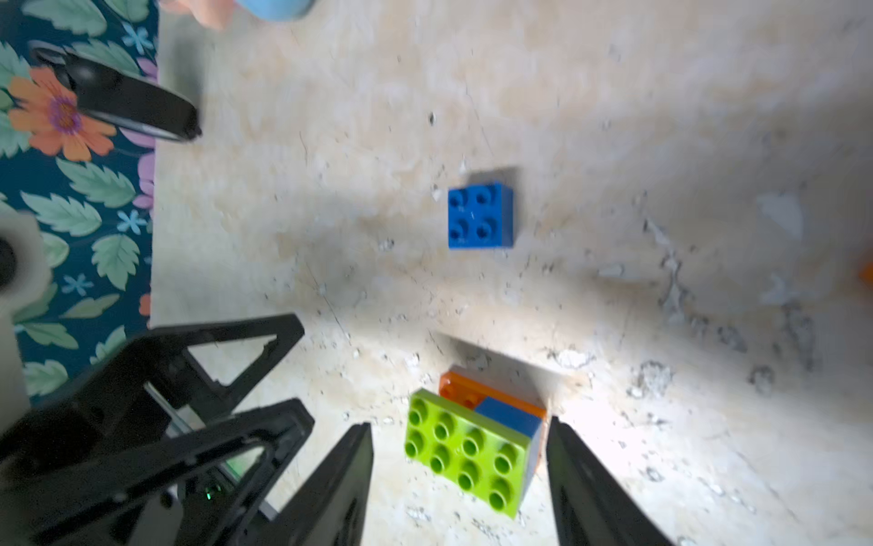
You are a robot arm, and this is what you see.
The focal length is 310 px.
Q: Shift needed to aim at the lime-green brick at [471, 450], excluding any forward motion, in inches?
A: 0.4 inches to the right / 1.7 inches down.
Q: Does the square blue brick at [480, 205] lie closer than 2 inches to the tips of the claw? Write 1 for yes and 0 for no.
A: 0
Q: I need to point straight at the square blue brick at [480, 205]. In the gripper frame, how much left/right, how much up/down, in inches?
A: 0.6 inches to the right / 1.7 inches up.
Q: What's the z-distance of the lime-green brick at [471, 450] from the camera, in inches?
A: 5.5 inches.
